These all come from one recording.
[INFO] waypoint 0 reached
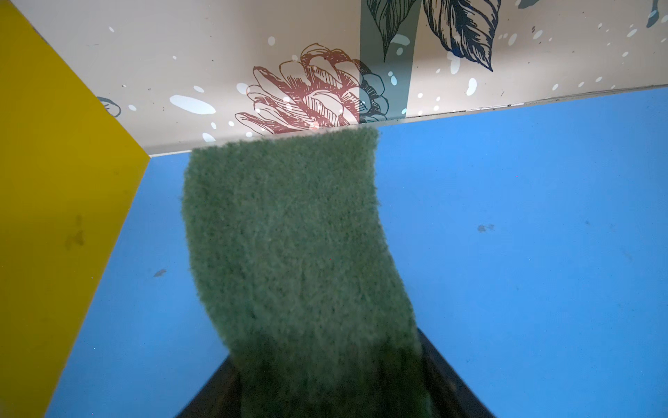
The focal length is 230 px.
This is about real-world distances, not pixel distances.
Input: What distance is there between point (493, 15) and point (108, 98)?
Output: 594 millimetres
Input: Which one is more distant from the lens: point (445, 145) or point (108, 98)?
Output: point (108, 98)
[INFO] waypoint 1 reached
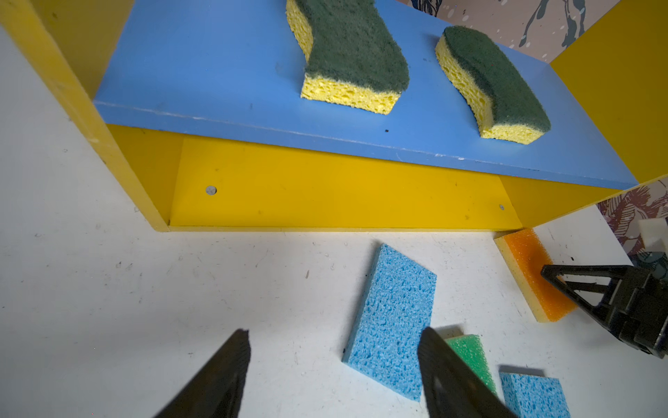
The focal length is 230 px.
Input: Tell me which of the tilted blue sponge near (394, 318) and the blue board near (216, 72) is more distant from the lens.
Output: the tilted blue sponge
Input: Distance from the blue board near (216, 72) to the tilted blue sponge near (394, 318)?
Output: 242 millimetres
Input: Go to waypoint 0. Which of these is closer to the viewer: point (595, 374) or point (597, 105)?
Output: point (595, 374)
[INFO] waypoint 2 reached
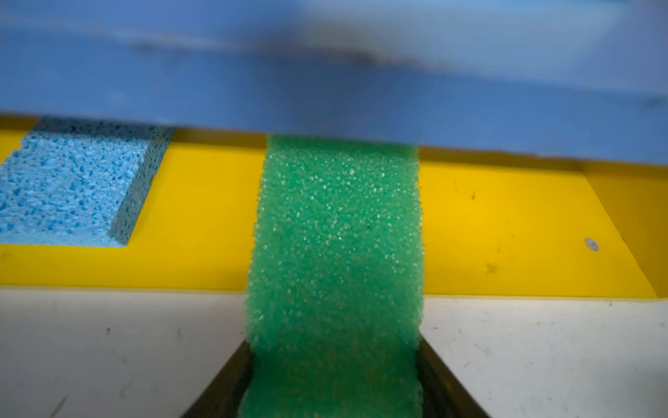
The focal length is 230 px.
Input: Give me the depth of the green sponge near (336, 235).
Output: 87 millimetres
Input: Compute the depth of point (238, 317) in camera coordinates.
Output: 140 millimetres
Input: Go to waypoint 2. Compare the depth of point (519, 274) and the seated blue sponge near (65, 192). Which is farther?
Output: point (519, 274)
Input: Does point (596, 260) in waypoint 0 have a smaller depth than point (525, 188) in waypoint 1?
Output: yep
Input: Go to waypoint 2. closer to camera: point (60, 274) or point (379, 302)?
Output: point (379, 302)
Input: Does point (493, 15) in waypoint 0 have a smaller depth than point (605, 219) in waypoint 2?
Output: nope
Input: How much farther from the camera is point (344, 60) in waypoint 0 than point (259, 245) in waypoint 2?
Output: 279 millimetres
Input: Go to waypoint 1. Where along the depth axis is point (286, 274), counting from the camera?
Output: 236 millimetres
